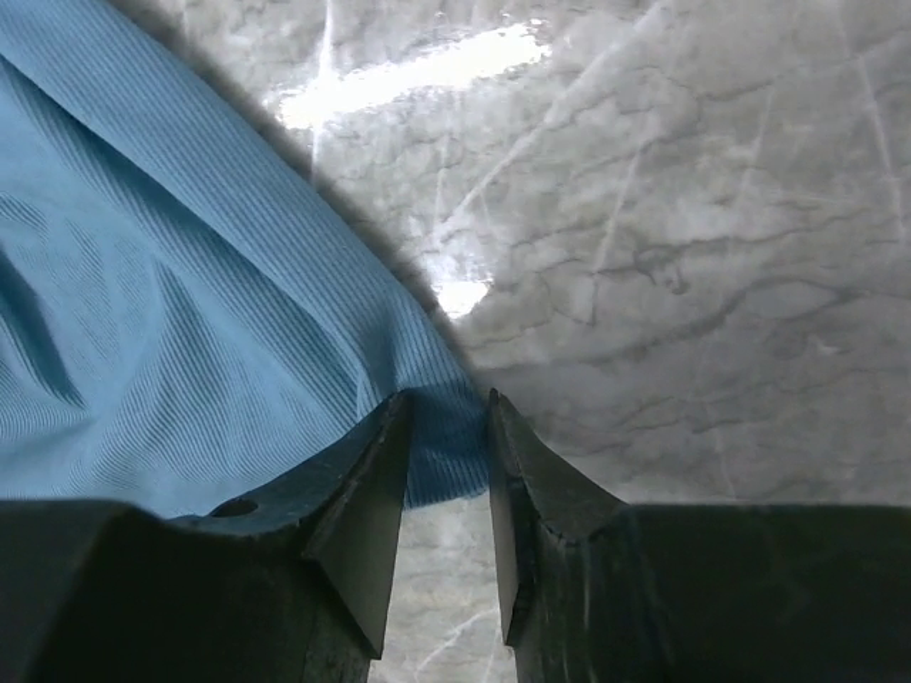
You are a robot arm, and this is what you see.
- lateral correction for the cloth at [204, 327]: left
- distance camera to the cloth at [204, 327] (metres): 0.169
